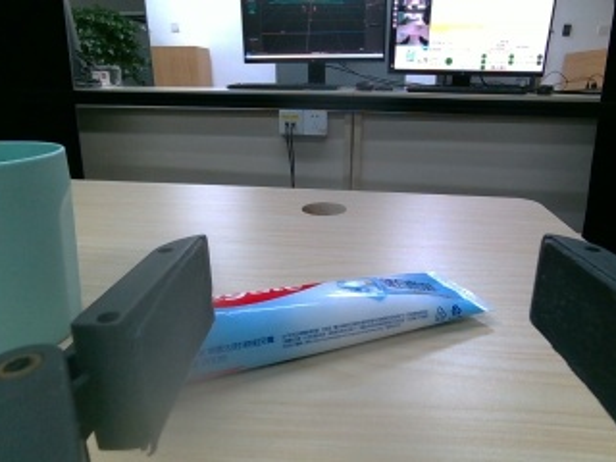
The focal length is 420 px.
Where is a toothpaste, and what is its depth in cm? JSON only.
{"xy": [278, 324], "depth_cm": 20.1}
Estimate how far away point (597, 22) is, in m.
2.43
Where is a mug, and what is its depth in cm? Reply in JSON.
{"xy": [4, 260], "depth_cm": 18.8}
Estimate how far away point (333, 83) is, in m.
1.84
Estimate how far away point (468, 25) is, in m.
1.53
